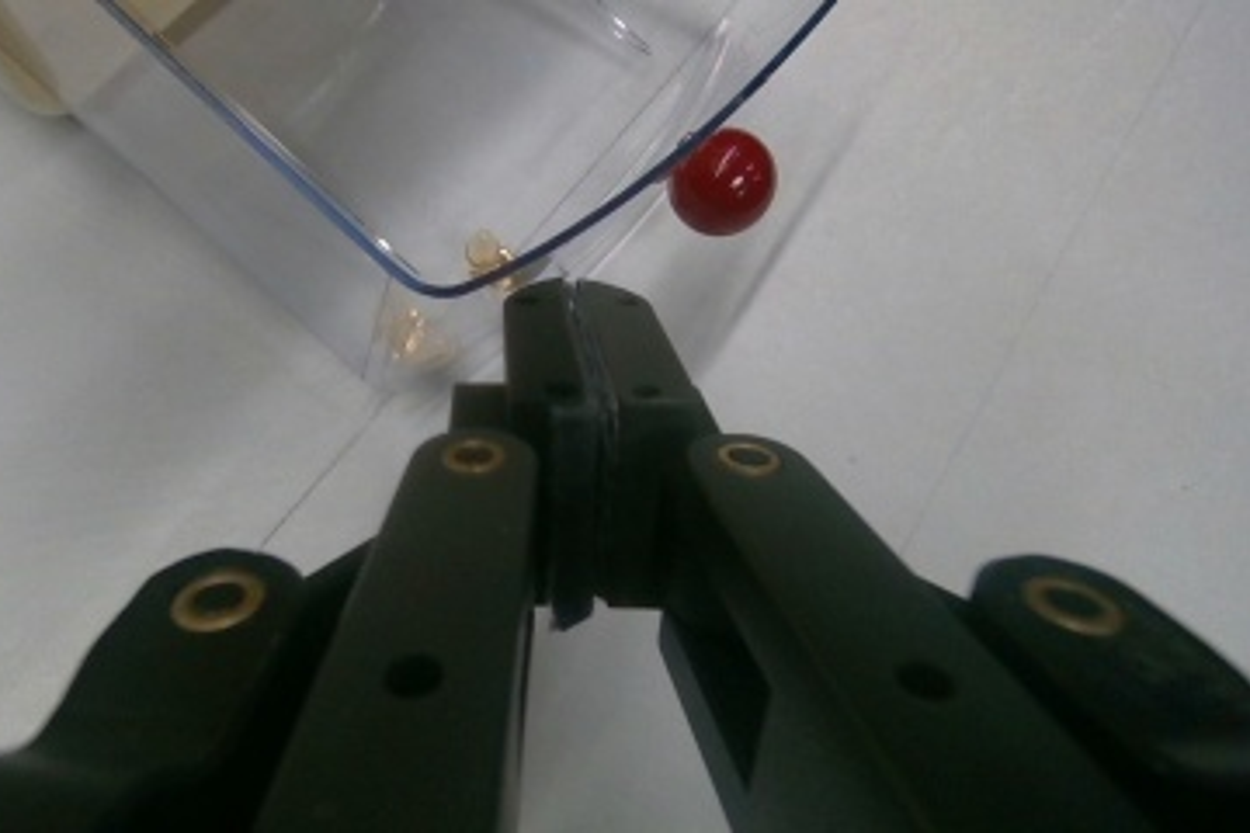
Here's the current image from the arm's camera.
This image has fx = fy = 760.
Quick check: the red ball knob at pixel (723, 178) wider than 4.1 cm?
nope

